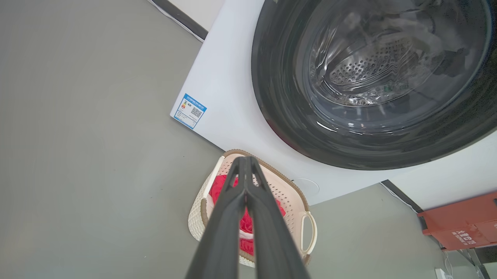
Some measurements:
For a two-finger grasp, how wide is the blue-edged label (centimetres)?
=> ~7.2 cm
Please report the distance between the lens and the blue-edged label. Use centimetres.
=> ~58.6 cm
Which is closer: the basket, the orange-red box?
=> The basket
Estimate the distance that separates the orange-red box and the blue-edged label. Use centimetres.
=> ~206.9 cm
